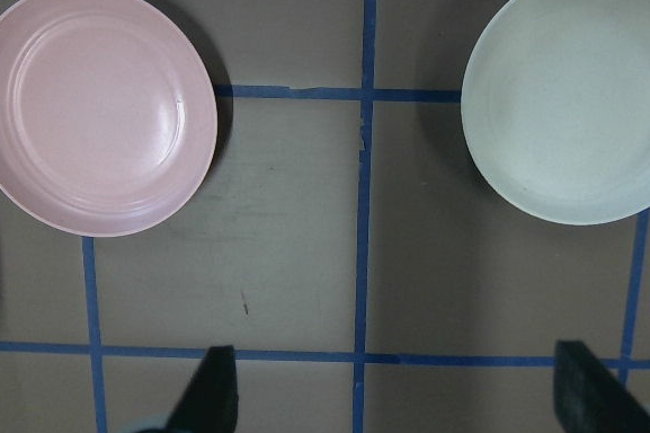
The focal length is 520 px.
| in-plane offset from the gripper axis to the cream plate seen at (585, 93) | 176 mm to the right, 88 mm up. |
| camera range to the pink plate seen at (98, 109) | 439 mm. |
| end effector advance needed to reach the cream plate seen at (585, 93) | 277 mm. |
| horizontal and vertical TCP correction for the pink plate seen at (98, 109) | 227 mm to the left, 74 mm up. |
